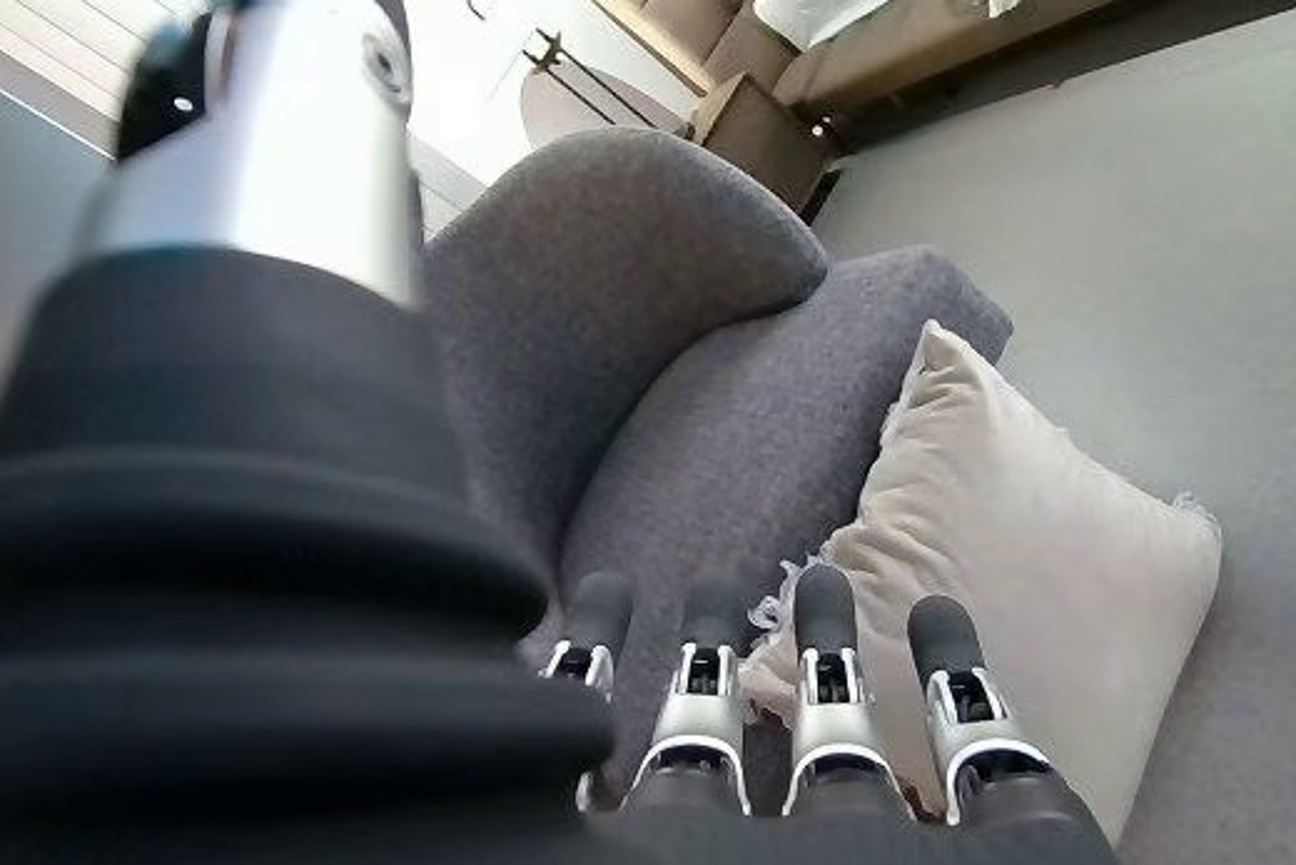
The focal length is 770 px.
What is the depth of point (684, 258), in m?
1.069
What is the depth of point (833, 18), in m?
2.186
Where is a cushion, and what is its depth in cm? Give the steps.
Pixel: (1082, 577)
Opposite edges: (848, 526), (1175, 680)
Size in pixels = sqrt((1175 - 848)**2 + (680 - 526)**2) = 361 px
Actual size ~ 33.9 cm
Depth = focal length * actual size / size in pixels = 770 * 33.9 / 361 = 72.3 cm
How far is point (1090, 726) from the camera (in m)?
0.698
